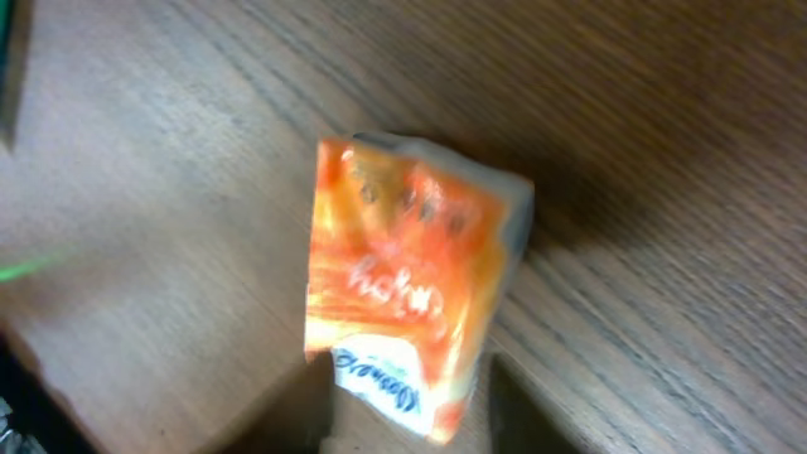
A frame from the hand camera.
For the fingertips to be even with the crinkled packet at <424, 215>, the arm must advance 1.1 centimeters.
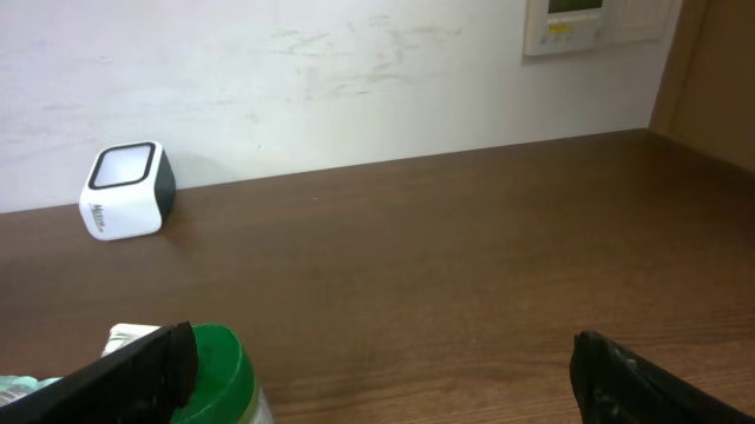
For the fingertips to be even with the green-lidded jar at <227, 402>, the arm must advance 6.0 centimeters.
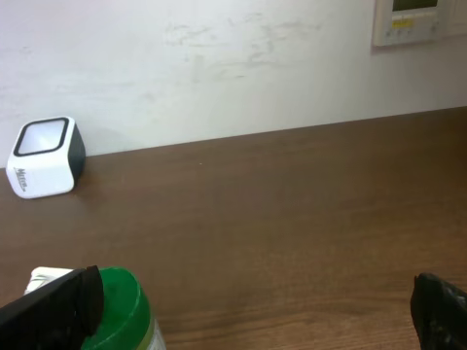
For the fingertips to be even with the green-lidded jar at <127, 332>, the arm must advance 6.0 centimeters.
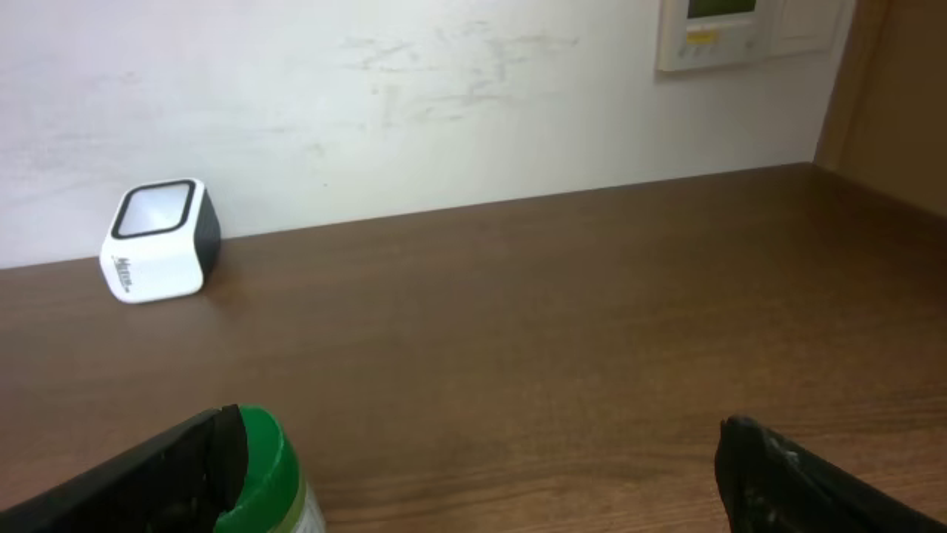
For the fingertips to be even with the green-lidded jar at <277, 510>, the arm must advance 5.7 centimeters.
